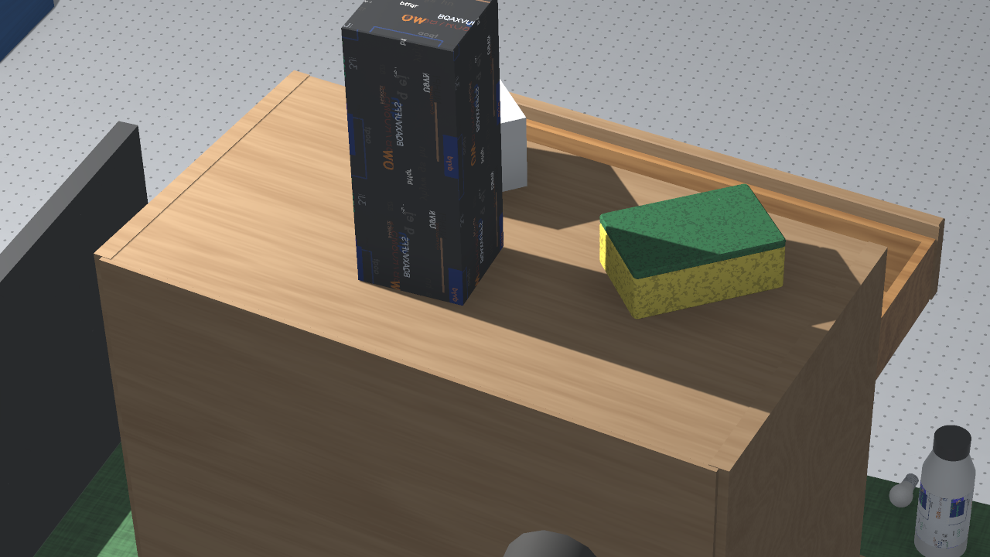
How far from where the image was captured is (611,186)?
5.931 ft

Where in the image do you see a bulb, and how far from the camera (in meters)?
[903,491], 2.195 meters

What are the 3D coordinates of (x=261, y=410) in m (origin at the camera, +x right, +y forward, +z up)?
(-0.159, 1.758, -0.090)

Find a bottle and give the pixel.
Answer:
(946,495)

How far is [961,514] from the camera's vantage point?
2.126 metres

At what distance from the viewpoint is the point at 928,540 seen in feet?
7.044

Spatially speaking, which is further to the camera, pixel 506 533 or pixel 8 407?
pixel 8 407

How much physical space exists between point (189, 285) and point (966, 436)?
0.705m

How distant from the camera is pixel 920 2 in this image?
408.0 cm

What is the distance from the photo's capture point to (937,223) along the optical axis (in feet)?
6.365

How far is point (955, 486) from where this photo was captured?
2.104m

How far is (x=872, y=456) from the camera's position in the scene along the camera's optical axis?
10.636ft

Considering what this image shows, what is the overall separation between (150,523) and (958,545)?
68.7 cm

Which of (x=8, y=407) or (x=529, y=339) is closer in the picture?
(x=529, y=339)

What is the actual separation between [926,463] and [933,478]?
14 mm

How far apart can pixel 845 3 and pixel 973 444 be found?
1.048 meters

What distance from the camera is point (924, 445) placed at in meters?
3.256

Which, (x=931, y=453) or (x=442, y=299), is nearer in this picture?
(x=442, y=299)

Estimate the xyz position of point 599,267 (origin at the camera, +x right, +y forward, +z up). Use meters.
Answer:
(0.070, 1.736, 0.008)
